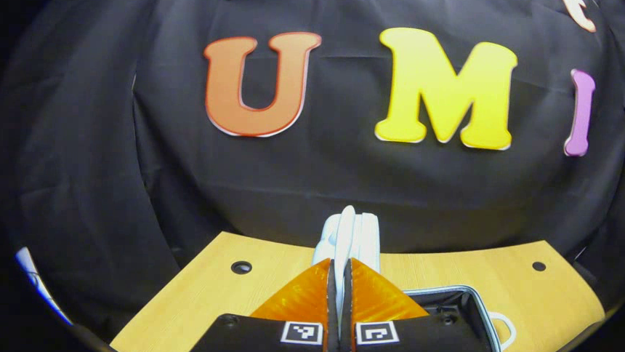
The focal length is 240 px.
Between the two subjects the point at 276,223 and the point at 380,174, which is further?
the point at 276,223

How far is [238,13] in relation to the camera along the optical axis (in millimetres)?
442

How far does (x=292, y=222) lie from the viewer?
58.4 centimetres

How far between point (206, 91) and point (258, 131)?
0.200 metres

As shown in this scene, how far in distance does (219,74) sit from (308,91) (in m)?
0.247

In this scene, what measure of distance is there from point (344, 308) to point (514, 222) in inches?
26.41

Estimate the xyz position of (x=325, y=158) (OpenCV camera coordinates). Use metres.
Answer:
(0.028, -0.043, 0.512)

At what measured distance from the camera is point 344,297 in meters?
0.096

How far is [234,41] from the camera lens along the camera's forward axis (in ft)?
1.541

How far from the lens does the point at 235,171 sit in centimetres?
57.0

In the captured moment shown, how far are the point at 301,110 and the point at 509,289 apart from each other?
709 mm

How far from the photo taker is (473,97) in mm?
389

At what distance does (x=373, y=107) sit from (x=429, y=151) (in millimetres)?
166

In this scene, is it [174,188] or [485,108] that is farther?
[174,188]

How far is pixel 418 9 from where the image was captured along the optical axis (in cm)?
35.1

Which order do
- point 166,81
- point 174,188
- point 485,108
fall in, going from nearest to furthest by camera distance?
point 485,108 < point 166,81 < point 174,188

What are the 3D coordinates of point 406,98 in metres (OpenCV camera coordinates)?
(0.195, -0.185, 0.430)

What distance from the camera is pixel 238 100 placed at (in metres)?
0.513

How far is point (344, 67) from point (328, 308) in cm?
48.6

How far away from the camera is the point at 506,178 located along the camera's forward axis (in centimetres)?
42.4

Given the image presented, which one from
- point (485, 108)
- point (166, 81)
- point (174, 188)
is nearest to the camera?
point (485, 108)

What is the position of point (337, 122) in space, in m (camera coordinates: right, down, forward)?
(0.052, -0.130, 0.480)

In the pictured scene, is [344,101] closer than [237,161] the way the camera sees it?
Yes
